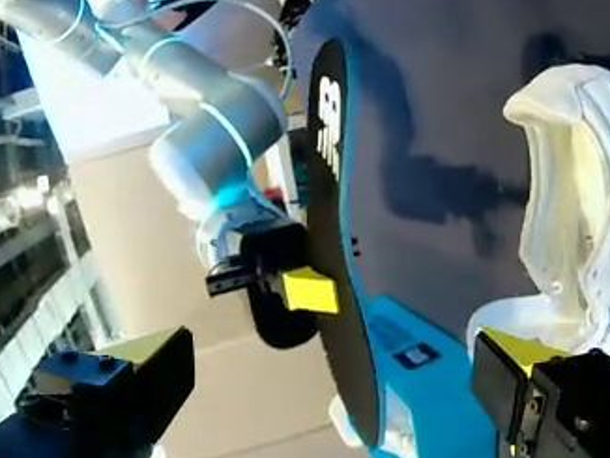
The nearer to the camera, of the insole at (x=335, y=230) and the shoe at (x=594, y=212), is the insole.
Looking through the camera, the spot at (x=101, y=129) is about 182 cm away.
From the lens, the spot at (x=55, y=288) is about 588 cm away.
